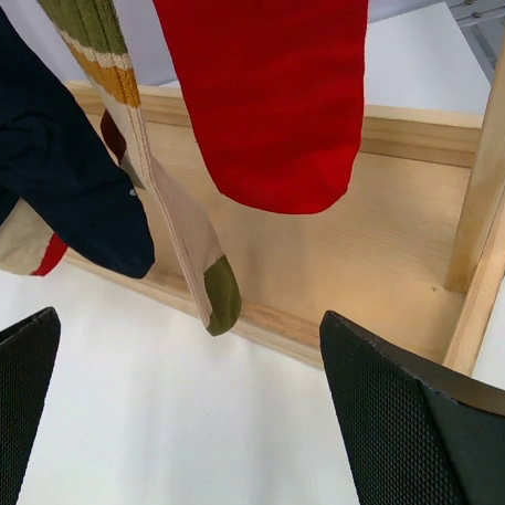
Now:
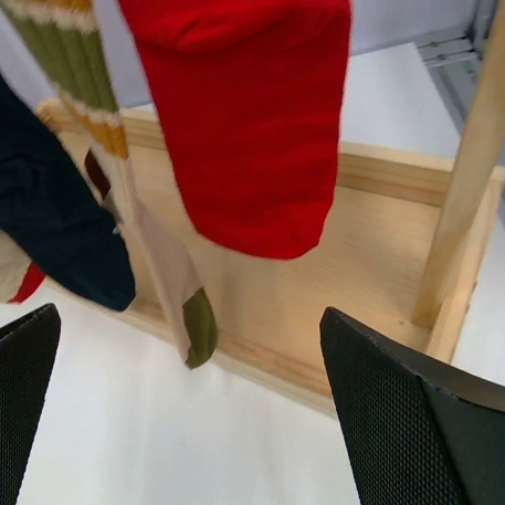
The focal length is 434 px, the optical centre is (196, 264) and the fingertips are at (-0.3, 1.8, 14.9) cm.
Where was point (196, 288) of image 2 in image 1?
[217, 256]
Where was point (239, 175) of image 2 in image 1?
[256, 123]
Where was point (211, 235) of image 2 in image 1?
[231, 193]
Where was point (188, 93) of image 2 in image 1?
[201, 32]
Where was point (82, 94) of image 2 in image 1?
[90, 37]
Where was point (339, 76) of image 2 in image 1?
[362, 3]
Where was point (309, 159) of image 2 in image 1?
[333, 99]
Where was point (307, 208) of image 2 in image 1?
[332, 153]
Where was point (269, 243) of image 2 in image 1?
[292, 197]
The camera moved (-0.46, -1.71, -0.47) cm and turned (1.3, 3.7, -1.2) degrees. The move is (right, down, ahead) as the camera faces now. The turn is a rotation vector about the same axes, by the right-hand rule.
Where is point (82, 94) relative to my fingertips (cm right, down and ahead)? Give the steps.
Match in image 1: (90, 37)
Lens distortion: small
Corrected for the turn = (90, 37) rotated by (-1.3, -3.7, 1.2) degrees = (66, 43)
Disparity in y = 43 − 94 = -51 px
Pixels from centre = 43 − 264 = -221 px
Depth = (focal length × move down − pixels from centre × move ahead) / disparity = (434 × (-1.71) − (-221) × (-0.47)) / (-51) = (-742.14 − 103.87) / (-51) = -846.01 / (-51) = 16.6 cm
Right of the camera = (x − centre x) × depth / focal length = (82 − 196) × 16.6 / 434 = -4.4 cm
Down from the camera = (y − centre y) × depth / focal length = (94 − 264) × 16.6 / 434 = -6.5 cm
Offset = (right, down, depth) − fingertips = (-4.4, -6.5, 16.6) − (-0.3, 1.8, 14.9) = (-4.1, -8.3, 1.7) cm
Between the fingers? no
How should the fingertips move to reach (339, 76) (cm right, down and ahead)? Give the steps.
Match in image 1: (362, 3)
Lens distortion: small
Corrected for the turn = (362, 3) rotated by (-1.3, -3.7, 1.2) degrees = (334, 25)
Disparity in y = 25 − 76 = -51 px
Pixels from centre = 25 − 264 = -239 px
Depth = (focal length × move down − pixels from centre × move ahead) / disparity = (434 × (-1.71) − (-239) × (-0.47)) / (-51) = (-742.14 − 112.33) / (-51) = -854.47 / (-51) = 16.8 cm
Right of the camera = (x − centre x) × depth / focal length = (339 − 196) × 16.8 / 434 = 5.5 cm
Down from the camera = (y − centre y) × depth / focal length = (76 − 264) × 16.8 / 434 = -7.3 cm
Offset = (right, down, depth) − fingertips = (5.5, -7.3, 16.8) − (-0.3, 1.8, 14.9) = (5.8, -9.1, 1.9) cm
Between the fingers? no
